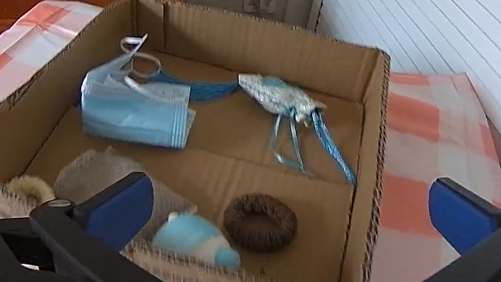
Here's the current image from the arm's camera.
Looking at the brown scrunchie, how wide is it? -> Something like 5.0 centimeters.
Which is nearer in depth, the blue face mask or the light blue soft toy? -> The light blue soft toy is the nearer one.
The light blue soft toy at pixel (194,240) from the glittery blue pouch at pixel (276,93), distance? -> Approximately 17.1 centimeters.
